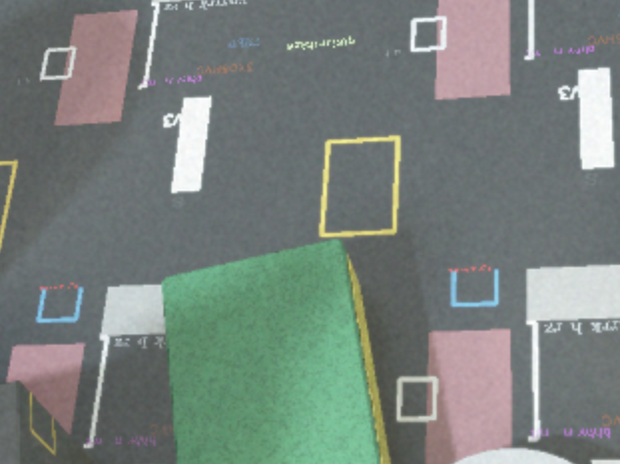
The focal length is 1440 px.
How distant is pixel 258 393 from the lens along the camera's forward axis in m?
0.46

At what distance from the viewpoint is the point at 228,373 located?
0.47 m

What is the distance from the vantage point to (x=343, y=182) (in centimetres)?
53.5

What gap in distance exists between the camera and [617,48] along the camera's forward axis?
1.769 ft

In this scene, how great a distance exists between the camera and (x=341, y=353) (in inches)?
18.26
